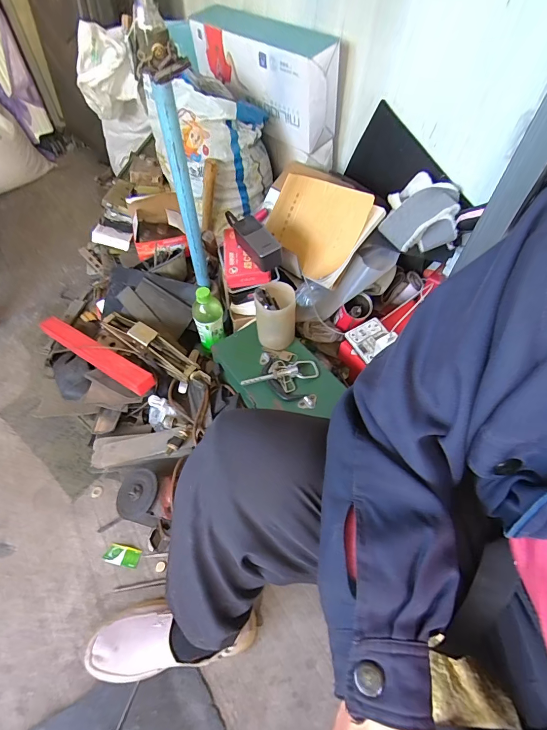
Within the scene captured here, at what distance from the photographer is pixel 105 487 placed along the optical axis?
2.352ft

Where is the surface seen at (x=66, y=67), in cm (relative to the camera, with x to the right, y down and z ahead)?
(-57.3, -82.1, 102.0)

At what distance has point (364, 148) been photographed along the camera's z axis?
80.1cm

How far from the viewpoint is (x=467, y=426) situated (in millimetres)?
250

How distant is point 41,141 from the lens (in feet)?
4.05

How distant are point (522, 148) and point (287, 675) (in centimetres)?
84.3

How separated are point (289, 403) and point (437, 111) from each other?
56.7 centimetres

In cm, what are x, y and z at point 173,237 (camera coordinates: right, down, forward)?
(-24.1, -30.4, 87.9)

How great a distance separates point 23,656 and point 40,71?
4.801 feet

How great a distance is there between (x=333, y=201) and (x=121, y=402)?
0.61 metres

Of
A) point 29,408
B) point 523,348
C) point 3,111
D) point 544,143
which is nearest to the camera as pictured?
point 523,348

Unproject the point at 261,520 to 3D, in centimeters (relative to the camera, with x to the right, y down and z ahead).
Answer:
(-1.1, 13.7, 31.8)

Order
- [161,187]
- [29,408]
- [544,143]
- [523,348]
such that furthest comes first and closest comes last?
[161,187]
[29,408]
[544,143]
[523,348]

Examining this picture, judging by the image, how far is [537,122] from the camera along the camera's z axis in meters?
0.49

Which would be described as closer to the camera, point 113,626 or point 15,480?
point 113,626

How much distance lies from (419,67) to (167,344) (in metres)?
0.65

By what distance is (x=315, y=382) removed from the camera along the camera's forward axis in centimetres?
69.5

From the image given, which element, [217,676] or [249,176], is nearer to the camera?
[217,676]

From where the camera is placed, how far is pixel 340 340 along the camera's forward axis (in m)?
0.81

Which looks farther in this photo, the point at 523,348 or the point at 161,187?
the point at 161,187

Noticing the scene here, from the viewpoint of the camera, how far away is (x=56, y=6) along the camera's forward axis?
87.5 cm

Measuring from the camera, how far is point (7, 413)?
0.80 metres

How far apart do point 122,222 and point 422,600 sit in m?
0.97
